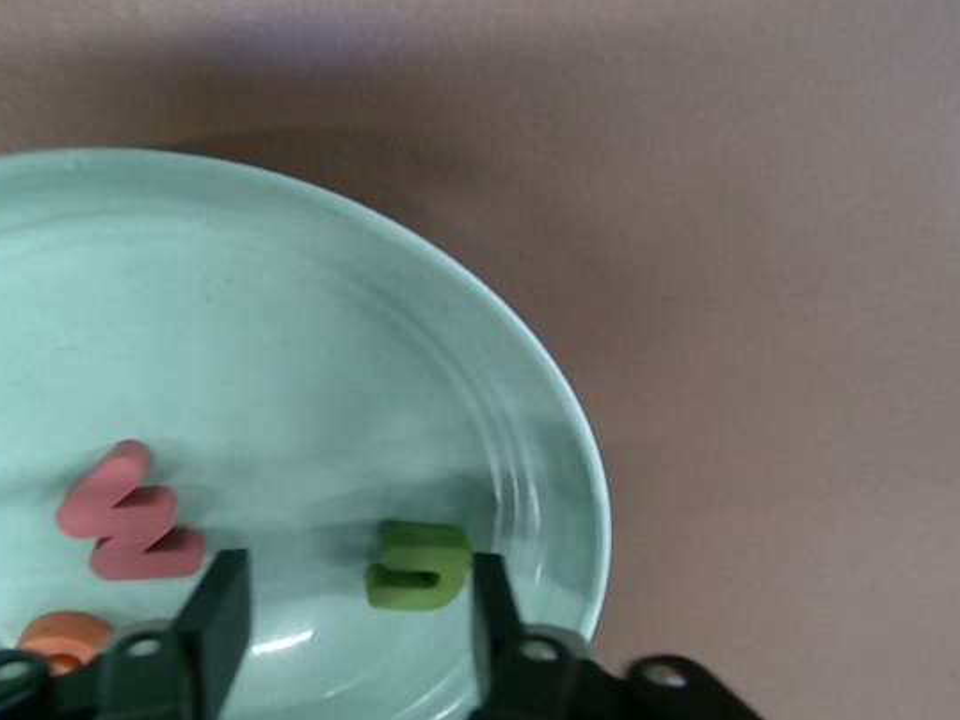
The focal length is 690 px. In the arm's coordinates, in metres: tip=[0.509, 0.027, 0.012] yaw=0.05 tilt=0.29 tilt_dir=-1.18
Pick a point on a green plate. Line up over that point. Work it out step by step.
Green plate: at (320, 379)
Going straight down, the gripper lands at: (362, 556)
Error right in the image ≈ -0.007 m
Error up in the image ≈ 0.051 m
Image right, in the arm's axes = (cos(yaw), sin(yaw)) = (cos(0.05), sin(0.05)) = (0.999, 0.050)
Image up, in the arm's axes = (-sin(yaw), cos(yaw)) = (-0.050, 0.999)
Move = error right × image right + error up × image up = -0.007 × (0.999, 0.050) + 0.051 × (-0.050, 0.999) = (-0.010, 0.051) m
Target = tip + move = (0.509, 0.027) + (-0.010, 0.051) = (0.499, 0.078) m
Distance to move = √((-0.010)² + 0.051²) = 0.052 m
Lined up to begin with (within 0.02 m)? 0.052 ≥ 0.02, so no
